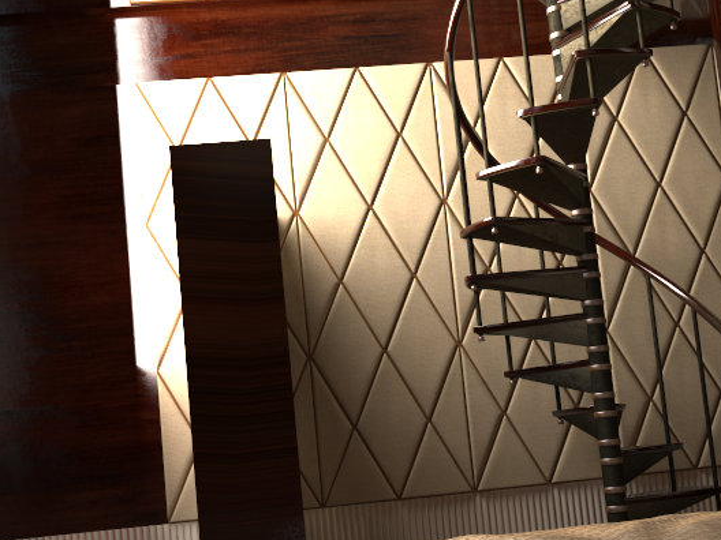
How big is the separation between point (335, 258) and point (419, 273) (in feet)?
1.14

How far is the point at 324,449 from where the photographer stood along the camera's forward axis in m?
4.75

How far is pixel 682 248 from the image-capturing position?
196 inches

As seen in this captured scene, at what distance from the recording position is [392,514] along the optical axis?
4.75 metres

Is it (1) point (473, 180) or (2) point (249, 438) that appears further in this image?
(1) point (473, 180)

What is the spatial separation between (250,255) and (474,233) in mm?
988

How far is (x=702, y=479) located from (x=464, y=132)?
5.58 ft

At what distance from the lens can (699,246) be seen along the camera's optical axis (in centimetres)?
499

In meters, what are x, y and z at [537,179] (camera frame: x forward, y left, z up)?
(4.17, -0.61, 0.31)

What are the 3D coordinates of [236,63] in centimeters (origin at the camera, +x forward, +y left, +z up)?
(507, 51, 86)

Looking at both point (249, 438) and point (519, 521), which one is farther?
point (519, 521)

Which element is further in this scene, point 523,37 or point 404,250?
point 404,250

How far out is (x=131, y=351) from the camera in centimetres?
480

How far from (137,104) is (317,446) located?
1557 millimetres

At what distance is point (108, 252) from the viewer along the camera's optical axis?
485 centimetres

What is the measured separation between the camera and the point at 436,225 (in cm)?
493

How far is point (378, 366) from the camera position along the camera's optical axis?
4.83m

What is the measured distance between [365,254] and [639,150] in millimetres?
1231

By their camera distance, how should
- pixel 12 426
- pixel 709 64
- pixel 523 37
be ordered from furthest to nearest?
1. pixel 709 64
2. pixel 12 426
3. pixel 523 37

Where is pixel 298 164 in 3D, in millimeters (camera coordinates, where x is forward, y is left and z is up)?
(4920, 251, 428)

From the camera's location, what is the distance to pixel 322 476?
474 centimetres

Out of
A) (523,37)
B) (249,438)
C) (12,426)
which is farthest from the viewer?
(12,426)

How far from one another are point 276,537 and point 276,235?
89cm
